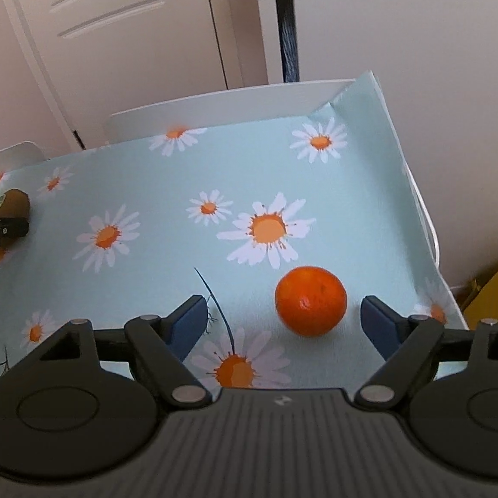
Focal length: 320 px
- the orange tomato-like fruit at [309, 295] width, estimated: 38 millimetres
